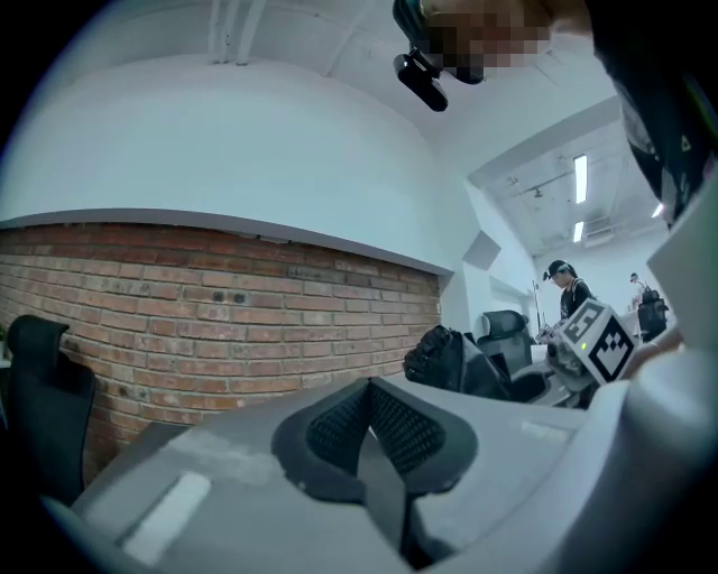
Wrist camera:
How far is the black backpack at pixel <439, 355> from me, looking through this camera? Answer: 19.2 centimetres.
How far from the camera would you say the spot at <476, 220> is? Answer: 81.2 centimetres.
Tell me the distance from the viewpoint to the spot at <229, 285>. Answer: 46.8 centimetres.
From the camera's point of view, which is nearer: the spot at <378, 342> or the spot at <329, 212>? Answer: The spot at <329, 212>.
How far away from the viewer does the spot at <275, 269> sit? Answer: 55.6 centimetres.
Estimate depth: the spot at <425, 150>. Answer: 115.4 centimetres.
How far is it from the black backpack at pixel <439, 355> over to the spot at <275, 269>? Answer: 56.0 centimetres.
